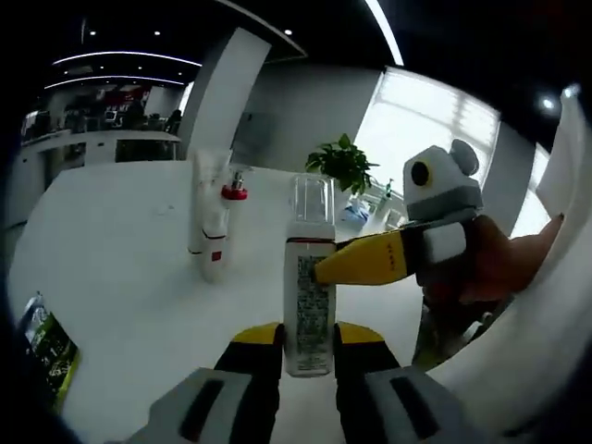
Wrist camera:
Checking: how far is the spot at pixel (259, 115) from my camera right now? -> The spot at pixel (259, 115) sits about 115.7in away.
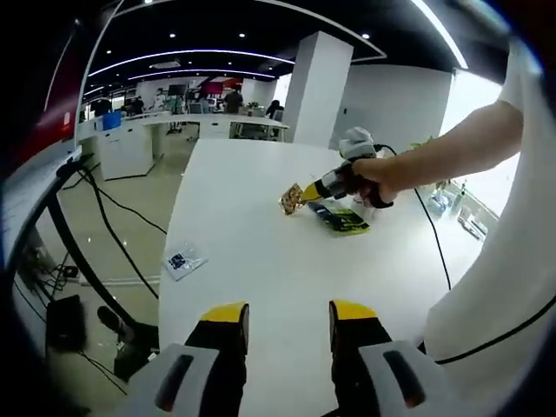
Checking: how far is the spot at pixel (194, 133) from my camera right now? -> The spot at pixel (194, 133) sits about 156.8in away.
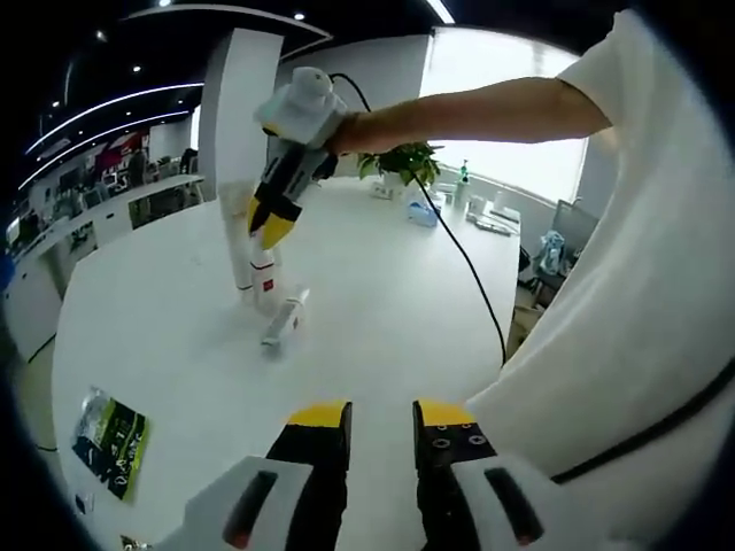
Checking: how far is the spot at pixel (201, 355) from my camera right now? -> The spot at pixel (201, 355) sits about 9.6in away.
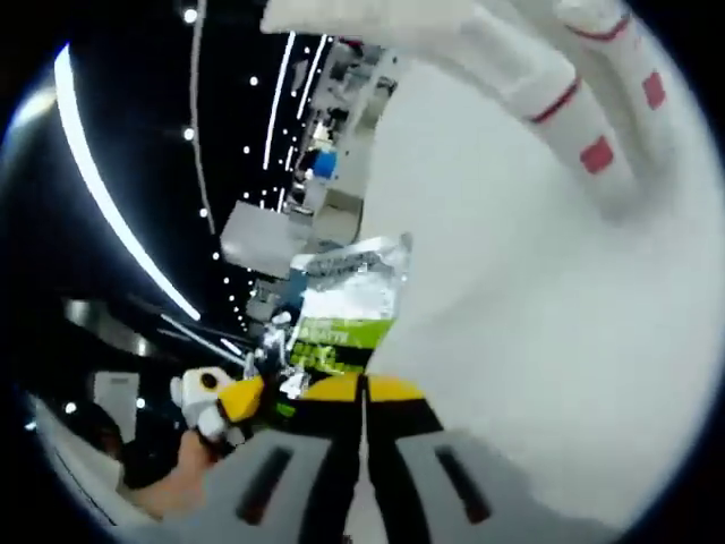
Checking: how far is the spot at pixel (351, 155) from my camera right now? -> The spot at pixel (351, 155) sits about 94.7in away.
